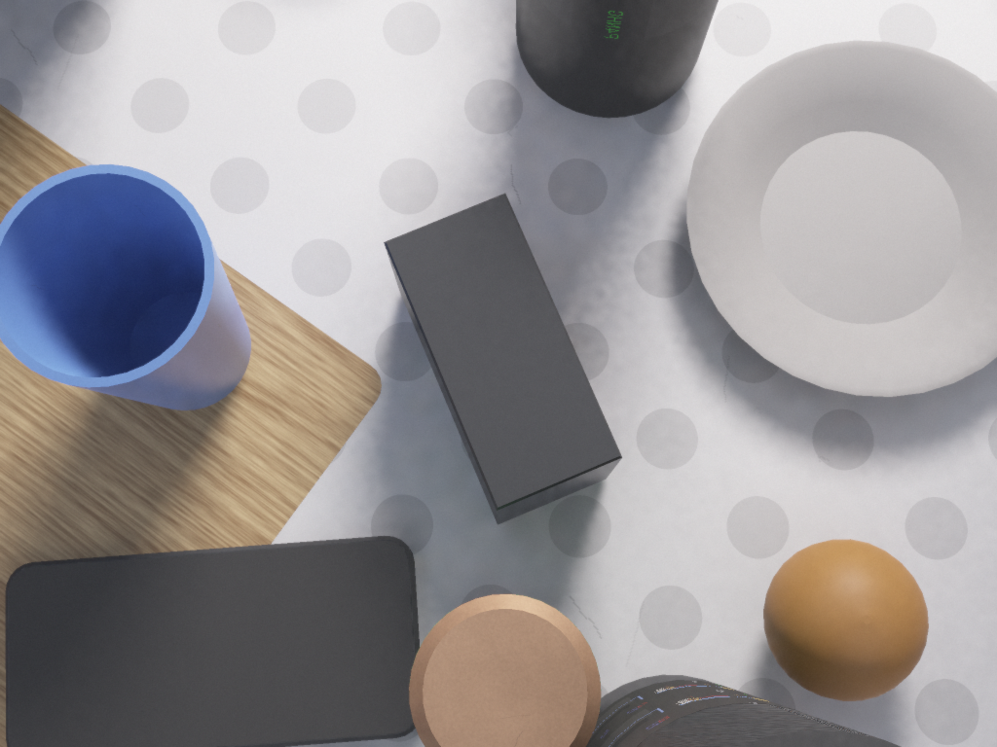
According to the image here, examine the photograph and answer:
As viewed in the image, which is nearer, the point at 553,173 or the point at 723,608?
the point at 723,608

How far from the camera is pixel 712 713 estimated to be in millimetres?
313

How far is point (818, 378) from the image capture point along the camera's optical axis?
18.86 inches

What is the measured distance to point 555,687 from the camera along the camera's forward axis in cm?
34.8

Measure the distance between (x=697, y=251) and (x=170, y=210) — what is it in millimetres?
197

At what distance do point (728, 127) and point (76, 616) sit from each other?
0.31 meters

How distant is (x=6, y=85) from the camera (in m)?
0.52

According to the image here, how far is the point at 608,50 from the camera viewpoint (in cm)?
45.3

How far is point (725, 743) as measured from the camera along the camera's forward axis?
261 mm

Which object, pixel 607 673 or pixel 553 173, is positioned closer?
pixel 607 673

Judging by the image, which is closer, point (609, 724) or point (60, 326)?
point (609, 724)

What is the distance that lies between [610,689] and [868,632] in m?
0.10

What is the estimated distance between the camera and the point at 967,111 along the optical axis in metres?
0.50

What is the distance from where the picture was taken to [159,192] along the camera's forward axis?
402 millimetres

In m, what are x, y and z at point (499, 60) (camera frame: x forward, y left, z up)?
(0.525, -0.001, 0.129)

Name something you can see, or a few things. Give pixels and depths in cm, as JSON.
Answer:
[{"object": "box", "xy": [502, 358], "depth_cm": 42.9}, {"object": "can", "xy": [504, 678], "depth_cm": 34.9}]

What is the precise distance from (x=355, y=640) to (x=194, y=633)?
0.06m

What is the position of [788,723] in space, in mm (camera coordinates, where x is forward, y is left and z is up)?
(270, -61, -74)
